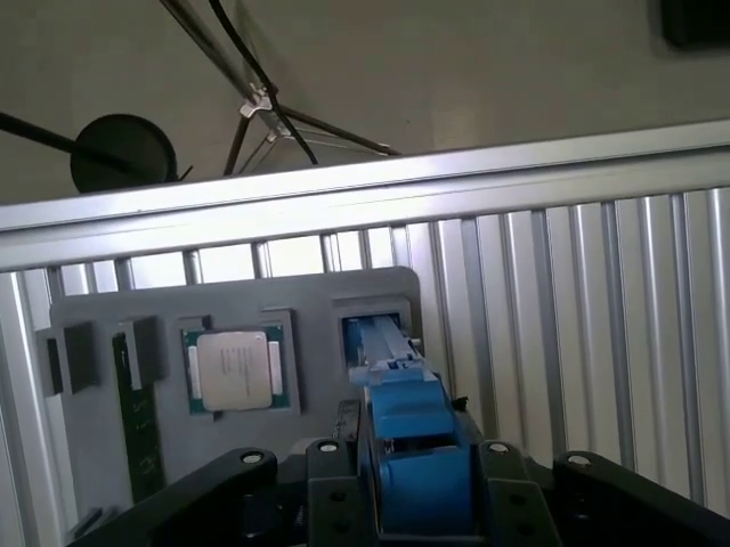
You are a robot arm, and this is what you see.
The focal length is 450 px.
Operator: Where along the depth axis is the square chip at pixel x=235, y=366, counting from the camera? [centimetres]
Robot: approx. 24.1 cm
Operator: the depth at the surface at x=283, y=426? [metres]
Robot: approx. 0.252 m
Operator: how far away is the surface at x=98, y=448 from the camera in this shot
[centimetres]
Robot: approx. 25.1 cm
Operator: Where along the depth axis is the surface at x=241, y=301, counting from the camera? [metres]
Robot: approx. 0.253 m
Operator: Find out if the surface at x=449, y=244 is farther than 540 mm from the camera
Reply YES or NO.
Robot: NO
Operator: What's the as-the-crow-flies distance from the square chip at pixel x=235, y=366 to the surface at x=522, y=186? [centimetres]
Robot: approx. 18.8 cm
